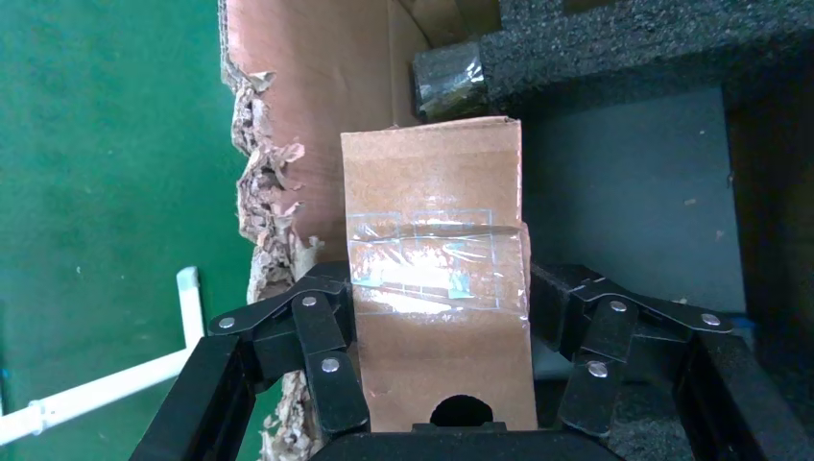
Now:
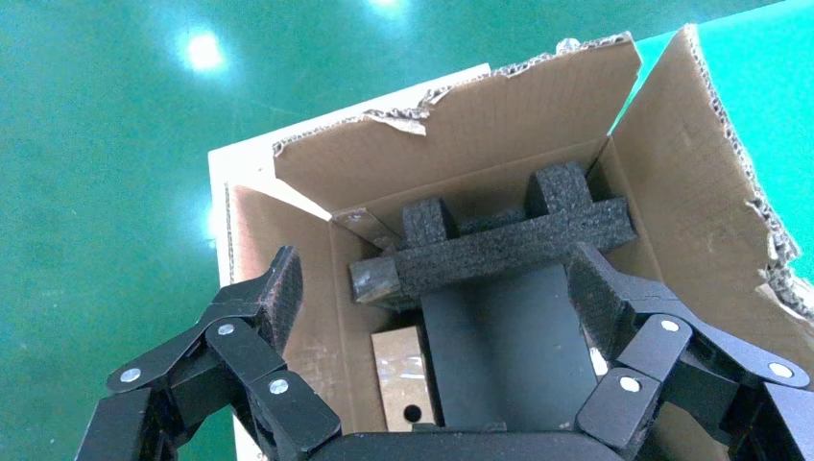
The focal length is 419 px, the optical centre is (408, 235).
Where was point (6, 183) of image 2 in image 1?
out of view
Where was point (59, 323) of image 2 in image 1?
[79, 135]
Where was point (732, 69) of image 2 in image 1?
out of view
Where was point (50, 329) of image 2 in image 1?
[71, 142]
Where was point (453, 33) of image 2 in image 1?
out of view
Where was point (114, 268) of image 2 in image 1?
[128, 69]
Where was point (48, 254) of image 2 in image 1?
[55, 51]
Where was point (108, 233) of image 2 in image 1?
[117, 24]
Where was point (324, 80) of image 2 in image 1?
out of view
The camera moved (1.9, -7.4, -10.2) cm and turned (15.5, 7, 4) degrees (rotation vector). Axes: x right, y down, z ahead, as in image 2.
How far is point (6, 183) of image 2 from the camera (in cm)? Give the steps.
Match in image 1: out of view, so can't triangulate
Depth by eye: about 55.8 cm
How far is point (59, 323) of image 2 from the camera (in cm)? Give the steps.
Match in image 1: (79, 135)
Lens distortion: small
With the camera's turn undone = (79, 135) rotated by (-15.5, -7, -4) degrees = (-7, 273)
Parallax in x = -7 - 59 = -66 px
Pixels from centre = -7 - 408 = -415 px
Depth = (focal length * move right - pixels from centre * move ahead) / parallax = (419 * 1.9 - (-415) * (-10.2)) / (-66) = (796.1 - 4233) / (-66) = -3436.9 / (-66) = 52.1 cm
